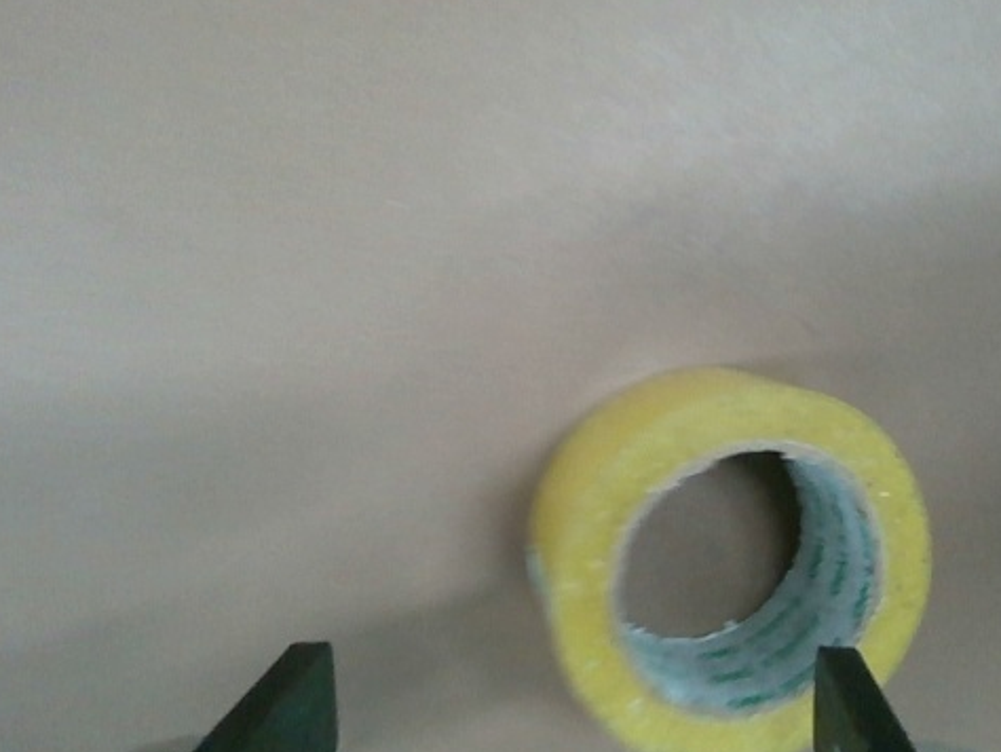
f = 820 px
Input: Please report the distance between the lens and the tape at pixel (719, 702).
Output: Roughly 23.7 centimetres.
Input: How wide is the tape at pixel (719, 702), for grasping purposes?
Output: It's about 11.3 centimetres across.
